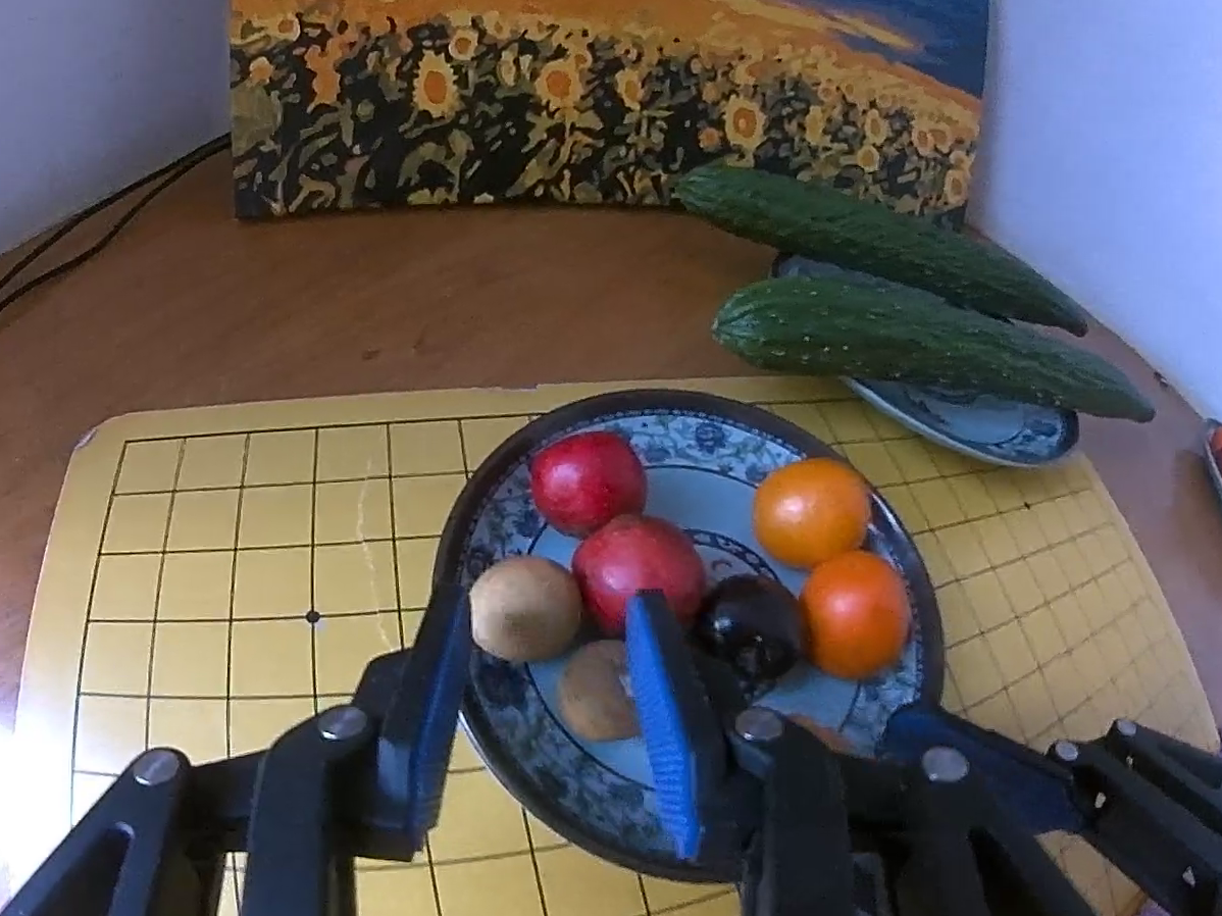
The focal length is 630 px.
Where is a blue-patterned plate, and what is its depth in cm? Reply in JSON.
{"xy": [703, 449], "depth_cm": 20.1}
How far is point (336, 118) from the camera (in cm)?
26.1
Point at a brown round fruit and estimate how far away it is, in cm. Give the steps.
Pixel: (521, 601)
Opposite edges: (525, 556), (525, 661)
Apparent size = 661 - 556 = 105 px
Actual size ≈ 2.4 cm
Depth = focal length · actual size / apparent size = 630 · 2.4 / 105 = 14.4 cm
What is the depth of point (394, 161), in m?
0.281
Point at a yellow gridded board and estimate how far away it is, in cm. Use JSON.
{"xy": [204, 537], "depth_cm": 16.3}
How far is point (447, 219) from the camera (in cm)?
29.6
